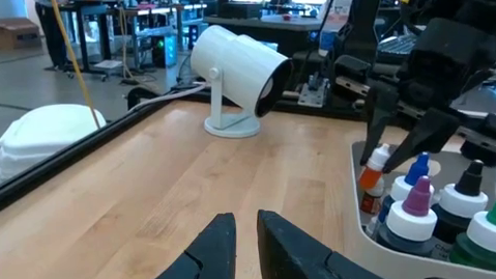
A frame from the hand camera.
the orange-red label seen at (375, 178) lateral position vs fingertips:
right: 15.1 centimeters
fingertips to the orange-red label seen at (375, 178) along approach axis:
20.9 centimeters
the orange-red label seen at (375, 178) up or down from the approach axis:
down
